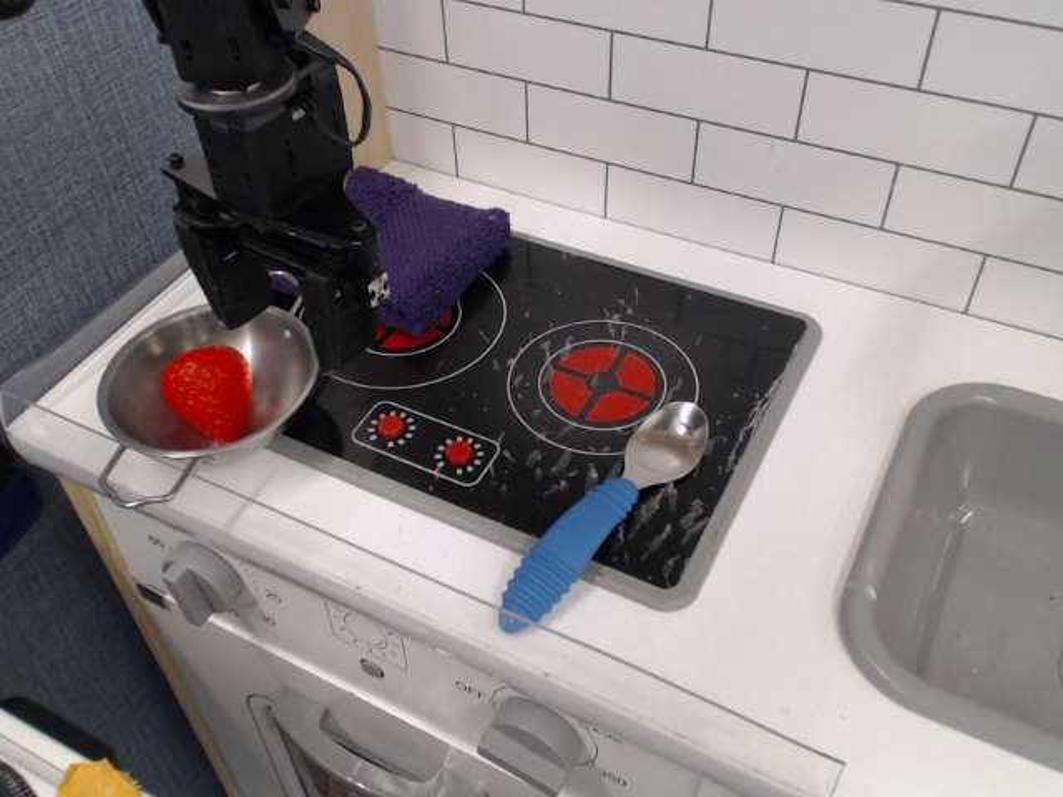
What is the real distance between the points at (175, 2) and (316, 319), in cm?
11.3
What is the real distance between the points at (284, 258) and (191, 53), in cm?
7.9
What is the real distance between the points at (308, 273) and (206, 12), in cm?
8.9
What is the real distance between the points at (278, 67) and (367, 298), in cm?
8.2
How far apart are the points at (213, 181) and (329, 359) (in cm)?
7.5
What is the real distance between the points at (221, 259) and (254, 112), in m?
0.086
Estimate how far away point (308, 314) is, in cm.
36.6
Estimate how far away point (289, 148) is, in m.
0.347
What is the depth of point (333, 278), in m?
0.351
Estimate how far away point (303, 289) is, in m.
0.358
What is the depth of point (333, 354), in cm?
37.5
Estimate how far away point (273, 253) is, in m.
0.373
